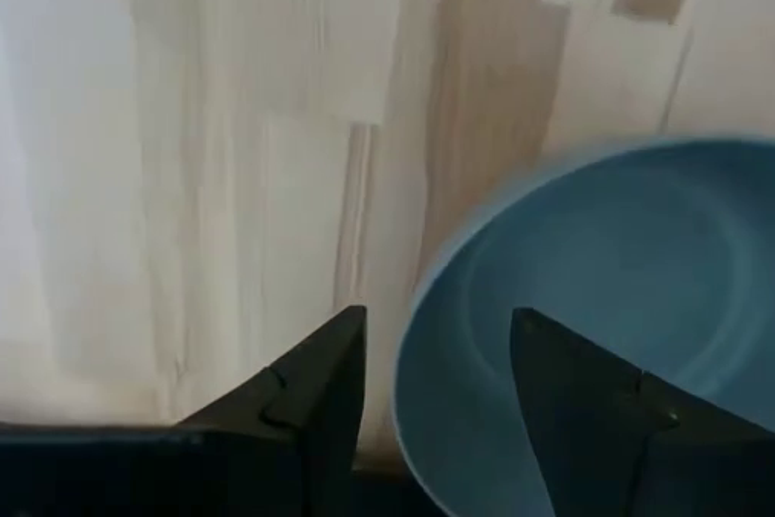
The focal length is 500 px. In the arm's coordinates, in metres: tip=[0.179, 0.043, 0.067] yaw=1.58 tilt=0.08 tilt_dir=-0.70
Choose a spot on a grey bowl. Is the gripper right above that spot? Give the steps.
Grey bowl: at (696, 248)
Where the gripper would land: (441, 202)
Gap right in the picture ≈ 0.099 m
Gap up in the picture ≈ -0.016 m
Picture right, in the arm's axes = (cos(yaw), sin(yaw)) = (cos(1.58), sin(1.58)) = (-0.009, 1.000)
Picture up, in the arm's axes = (-sin(yaw), cos(yaw)) = (-1.000, -0.009)
Move = gap right * picture right + gap up * picture up = 0.099 * (-0.009, 1.000) + (-0.016) * (-1.000, -0.009) = (0.015, 0.099) m
New position = tip + move = (0.179, 0.043) + (0.015, 0.099) = (0.194, 0.142) m
Distance to move = sqrt(0.015^2 + 0.099^2) = 0.100 m
Lined up (within 0.02 m)? 0.100 >= 0.02, so no
